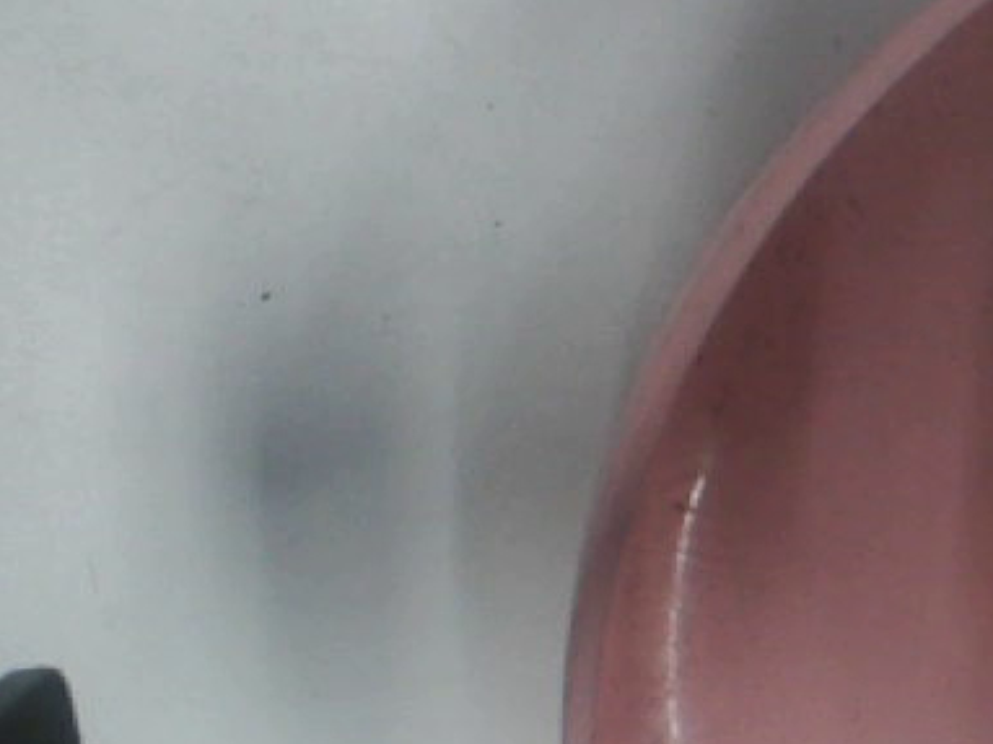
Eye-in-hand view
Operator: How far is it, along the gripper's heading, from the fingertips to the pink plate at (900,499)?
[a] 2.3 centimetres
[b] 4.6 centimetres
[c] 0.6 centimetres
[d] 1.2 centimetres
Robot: b
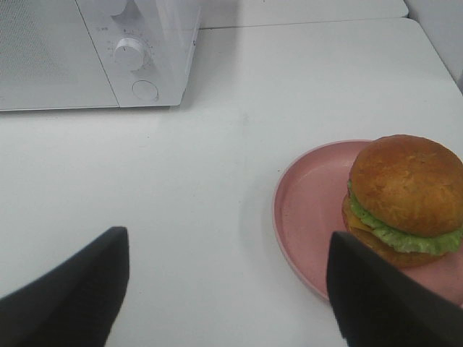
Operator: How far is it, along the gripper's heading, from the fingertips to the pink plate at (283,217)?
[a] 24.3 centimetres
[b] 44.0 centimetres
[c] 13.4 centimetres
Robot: a
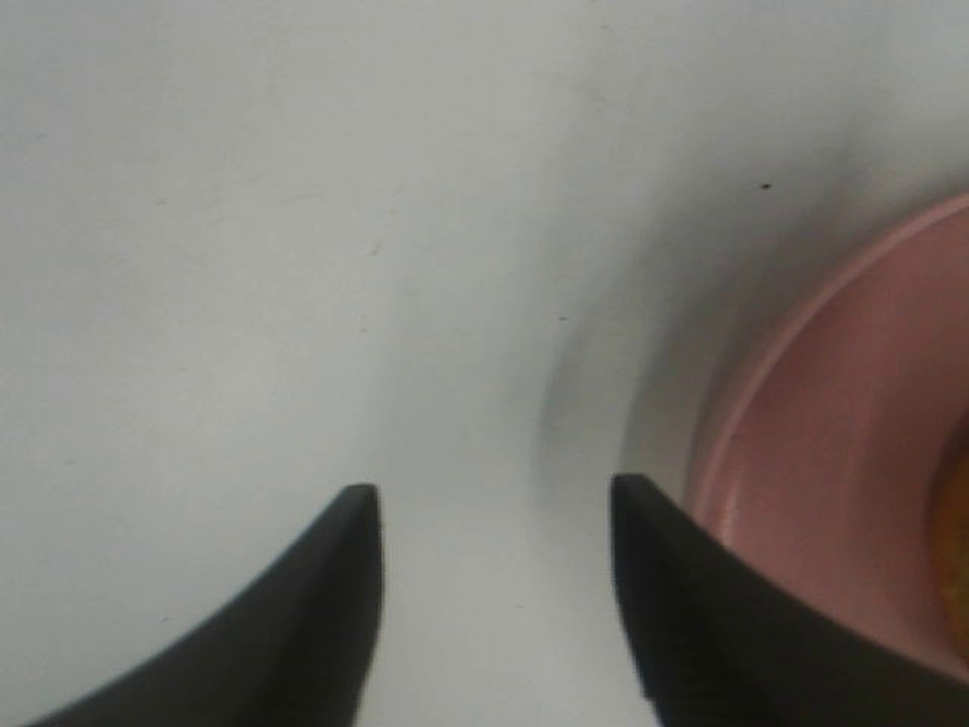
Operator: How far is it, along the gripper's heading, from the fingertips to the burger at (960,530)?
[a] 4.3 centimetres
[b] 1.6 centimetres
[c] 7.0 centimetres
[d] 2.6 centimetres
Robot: c
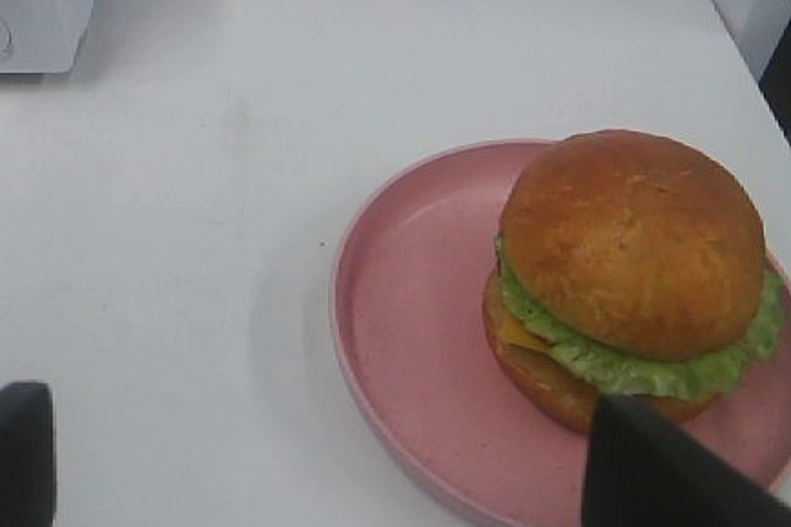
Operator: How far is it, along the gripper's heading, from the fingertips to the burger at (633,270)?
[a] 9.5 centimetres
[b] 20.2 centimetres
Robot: b
